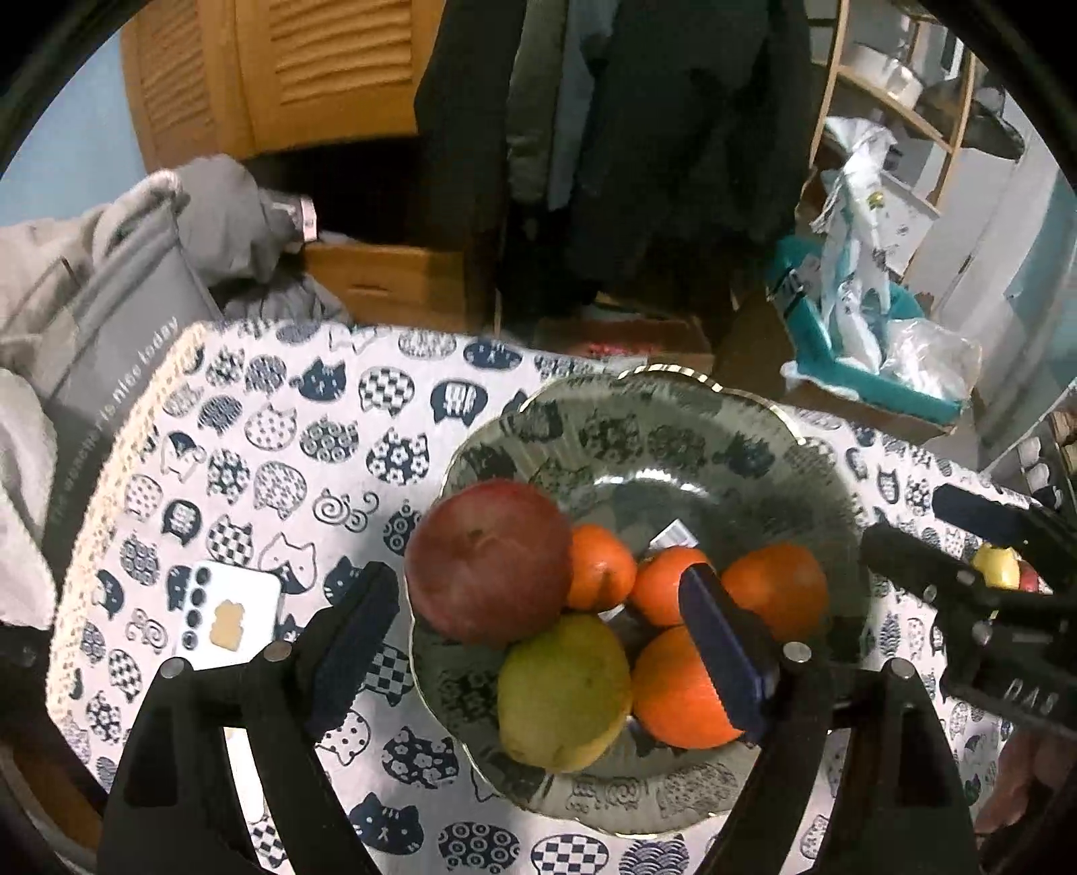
Input: I need the 3D location of the red apple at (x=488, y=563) in the camera's coordinate frame (x right, y up, z backward). What is it in mm?
Output: (-17, -40, -147)
